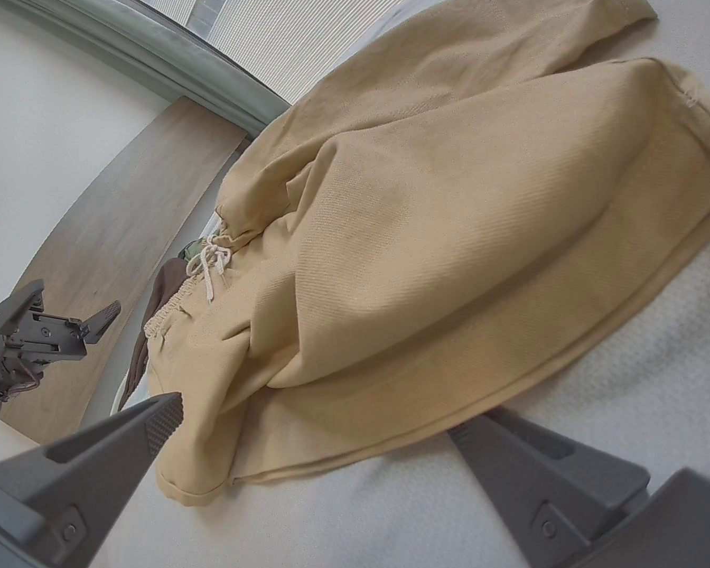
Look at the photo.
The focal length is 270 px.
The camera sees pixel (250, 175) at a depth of 280 mm.
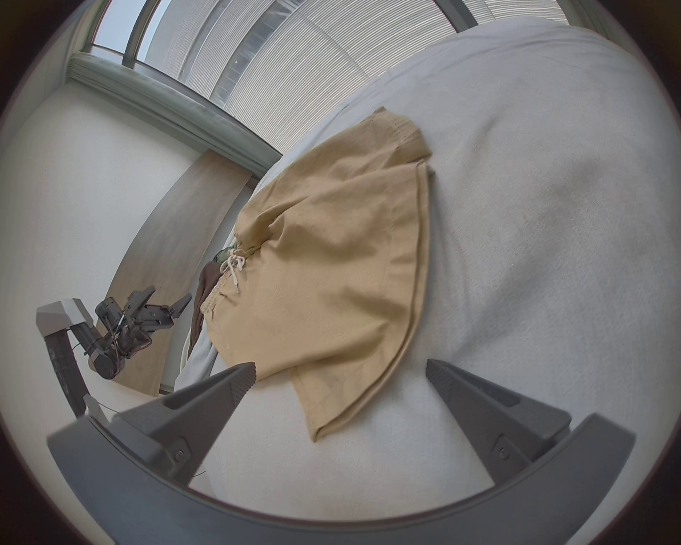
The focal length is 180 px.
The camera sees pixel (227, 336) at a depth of 270 mm.
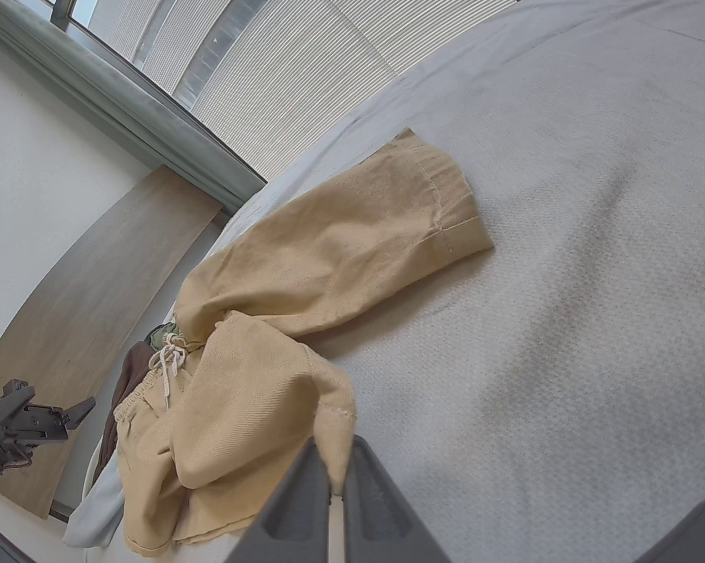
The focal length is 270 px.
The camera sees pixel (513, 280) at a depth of 98 mm.
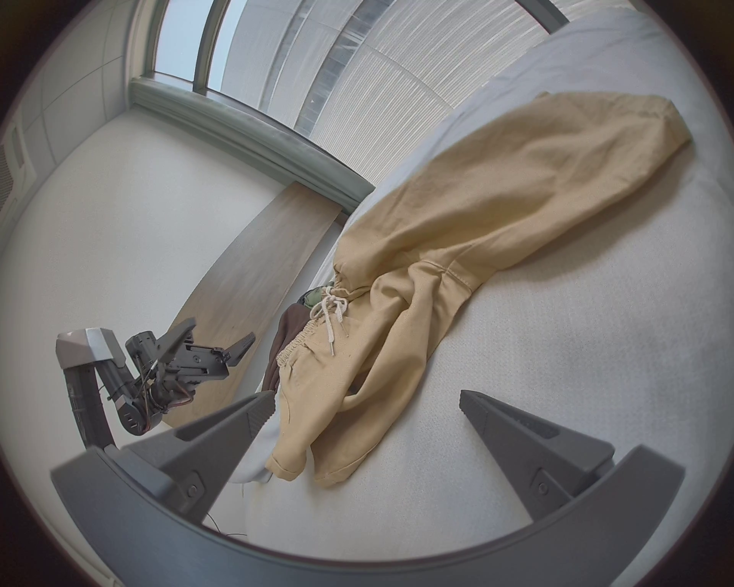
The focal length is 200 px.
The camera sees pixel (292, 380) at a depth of 279 mm.
